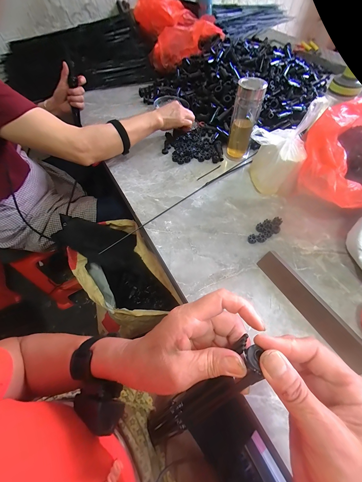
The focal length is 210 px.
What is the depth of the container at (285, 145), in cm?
45.8
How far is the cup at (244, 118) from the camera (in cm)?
51.9
